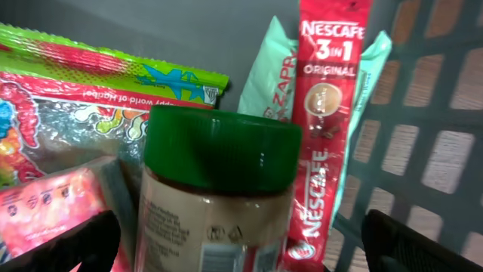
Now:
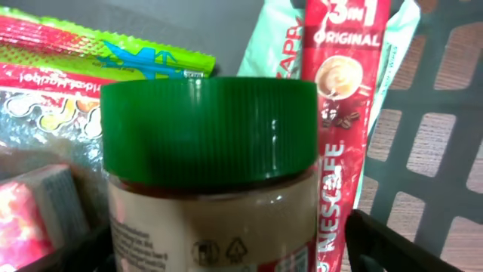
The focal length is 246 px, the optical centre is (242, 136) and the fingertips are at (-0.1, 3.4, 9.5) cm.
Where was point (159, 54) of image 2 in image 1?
[185, 74]
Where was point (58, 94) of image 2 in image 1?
[110, 105]
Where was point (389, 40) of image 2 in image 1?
[363, 68]
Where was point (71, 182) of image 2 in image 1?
[119, 169]
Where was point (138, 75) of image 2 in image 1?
[168, 90]
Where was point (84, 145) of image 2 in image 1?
[127, 145]
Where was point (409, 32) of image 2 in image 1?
[383, 62]
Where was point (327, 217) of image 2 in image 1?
[313, 208]
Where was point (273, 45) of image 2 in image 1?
[272, 71]
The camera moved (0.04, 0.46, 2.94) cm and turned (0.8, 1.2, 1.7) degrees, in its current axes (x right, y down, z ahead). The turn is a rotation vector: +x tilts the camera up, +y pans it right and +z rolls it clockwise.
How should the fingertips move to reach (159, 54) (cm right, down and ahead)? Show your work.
Same point in image 1: (185, 74)
Lens distortion: small
Without the rotation = (185, 74) rotated by (-0.8, -1.2, -1.7) degrees = (178, 79)
Shift in y = 79 - 54 = 25 px
Pixels from centre = 79 - 136 = -57 px
Depth = (focal length · move down - pixels from centre · move ahead) / shift = (246 · 0.46 - (-57) · 2.94) / 25 = (113.16 - (-167.58)) / 25 = 280.74 / 25 = 11.2 cm
Right of the camera = (x - centre x) · depth / focal length = (159 - 242) · 11.2 / 246 = -3.8 cm
Down from the camera = (y - centre y) · depth / focal length = (54 - 136) · 11.2 / 246 = -3.7 cm
Offset = (right, down, depth) - fingertips = (-3.8, -3.7, 11.2) - (-0.1, 3.4, 9.5) = (-3.7, -7.1, 1.7) cm
Is that point where the fingertips would close? no
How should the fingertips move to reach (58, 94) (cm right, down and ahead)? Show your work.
Same point in image 1: (110, 105)
Lens distortion: small
Without the rotation = (110, 105) rotated by (-0.8, -1.2, -1.7) degrees = (103, 112)
Shift in x = 103 - 58 = 45 px
Pixels from centre = 103 - 242 = -139 px
Depth = (focal length · move right - pixels from centre · move ahead) / shift = (246 · 0.04 - (-139) · 2.94) / 45 = (9.84 - (-408.66)) / 45 = 418.5 / 45 = 9.3 cm
Right of the camera = (x - centre x) · depth / focal length = (58 - 242) · 9.3 / 246 = -7.0 cm
Down from the camera = (y - centre y) · depth / focal length = (94 - 136) · 9.3 / 246 = -1.6 cm
Offset = (right, down, depth) - fingertips = (-7.0, -1.6, 9.3) - (-0.1, 3.4, 9.5) = (-6.9, -5.0, -0.2) cm
Is that point where the fingertips would close? no
